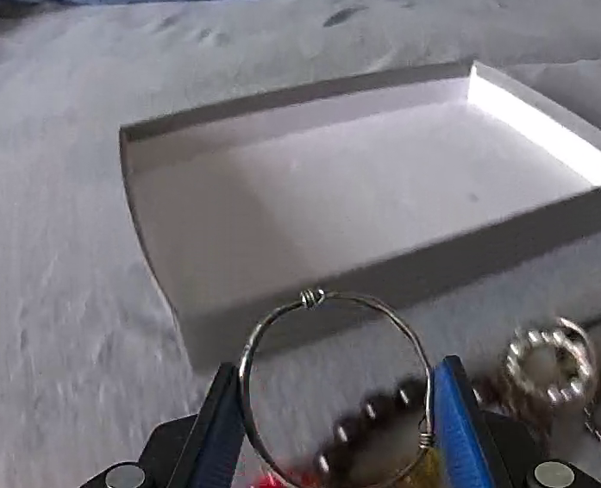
Can you tell how far the spot at pixel (280, 360) is from the camera?
Roughly 22.5cm.

Can you tell how far the spot at pixel (497, 272) is from the camera?
Roughly 26.1cm.

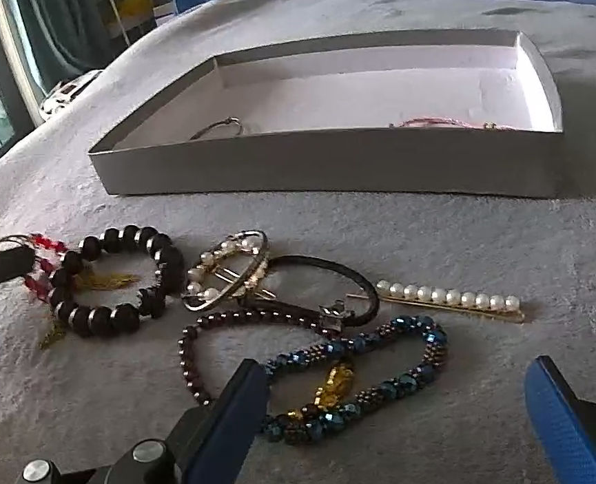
Can you tell how far the spot at pixel (325, 268) is from the camera?
Roughly 18.1cm.

Can you tell how far the spot at pixel (235, 333) is from the camera?
Roughly 16.6cm.

